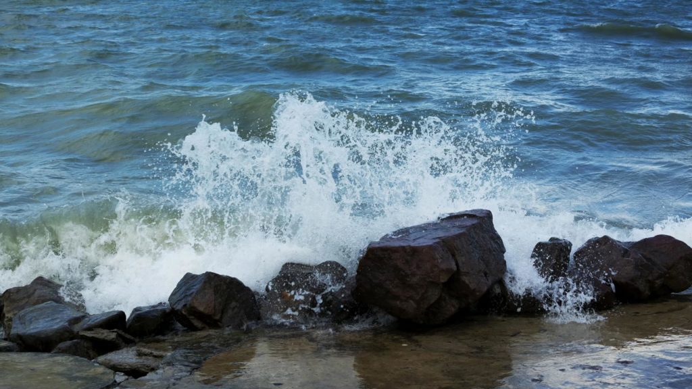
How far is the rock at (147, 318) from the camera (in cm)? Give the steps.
Endpoints: (126, 325), (172, 316)
Real size ≈ 32.8 cm
Size in pixels = √((172 - 126)² + (325 - 316)²) = 47 px
Focal length ≈ 760 px
Depth = focal length × real size / size in pixels = 760 × 32.8 / 47 = 530.4 cm
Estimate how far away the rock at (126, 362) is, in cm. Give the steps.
Endpoints: (101, 355), (158, 368)
Real size ≈ 34.8 cm
Size in pixels = √((158 - 101)² + (368 - 355)²) = 58 px
Depth = focal length × real size / size in pixels = 760 × 34.8 / 58 = 456.0 cm
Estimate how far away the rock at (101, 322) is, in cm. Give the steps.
Endpoints: (76, 324), (126, 323)
Real size ≈ 34.0 cm
Size in pixels = √((126 - 76)² + (324 - 323)²) = 50 px
Depth = focal length × real size / size in pixels = 760 × 34.0 / 50 = 516.8 cm
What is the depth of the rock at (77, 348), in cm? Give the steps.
Endpoints: (54, 347), (97, 355)
Real size ≈ 28.5 cm
Size in pixels = √((97 - 54)² + (355 - 347)²) = 44 px
Depth = focal length × real size / size in pixels = 760 × 28.5 / 44 = 492.3 cm
